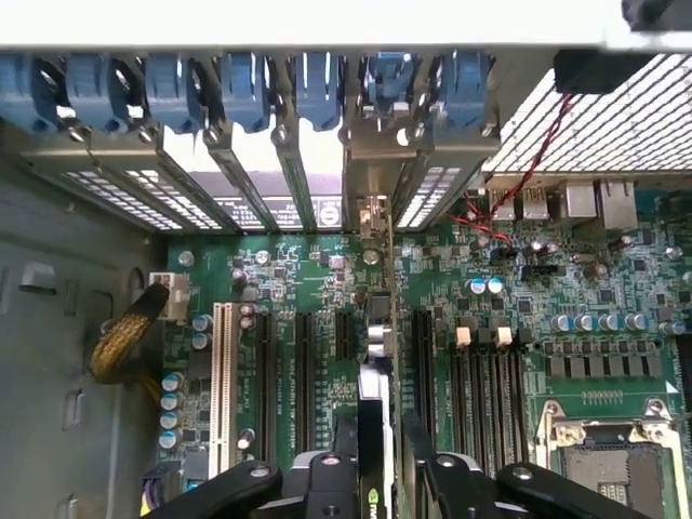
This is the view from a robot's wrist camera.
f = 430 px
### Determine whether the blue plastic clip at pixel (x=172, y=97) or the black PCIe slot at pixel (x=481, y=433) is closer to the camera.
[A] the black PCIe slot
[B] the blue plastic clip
B

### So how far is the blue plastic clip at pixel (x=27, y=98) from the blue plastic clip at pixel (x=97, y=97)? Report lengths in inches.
0.7 in

